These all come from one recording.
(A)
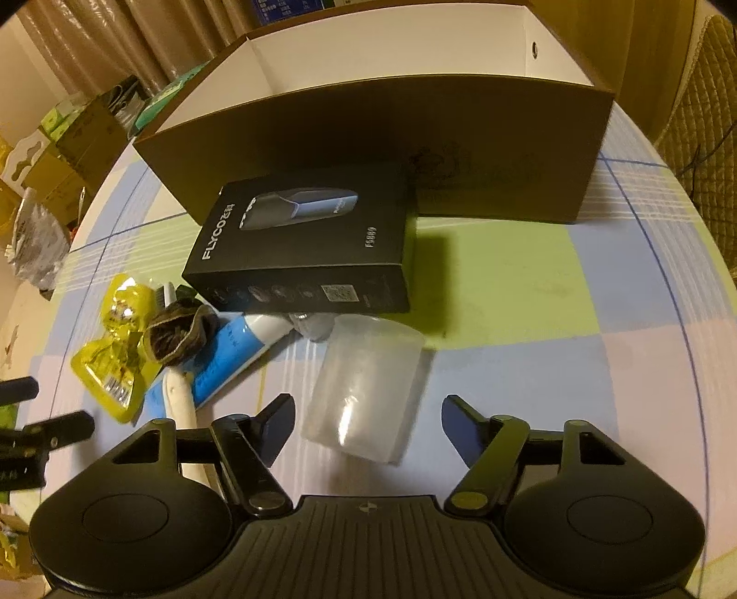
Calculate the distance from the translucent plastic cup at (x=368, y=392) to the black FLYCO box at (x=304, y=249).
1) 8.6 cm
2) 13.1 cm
1) 8.6 cm
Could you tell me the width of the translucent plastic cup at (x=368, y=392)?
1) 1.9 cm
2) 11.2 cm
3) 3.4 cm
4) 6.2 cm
4) 6.2 cm
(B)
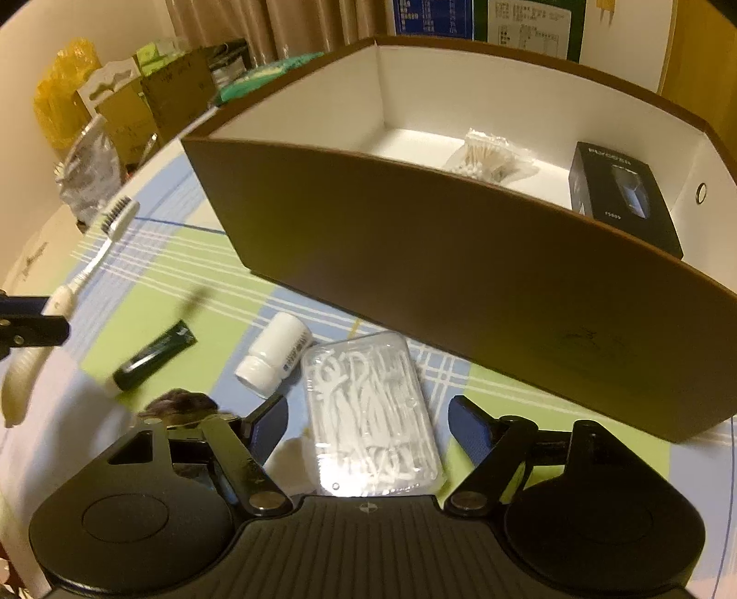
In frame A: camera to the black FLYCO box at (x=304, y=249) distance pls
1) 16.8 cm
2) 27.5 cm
1) 16.8 cm
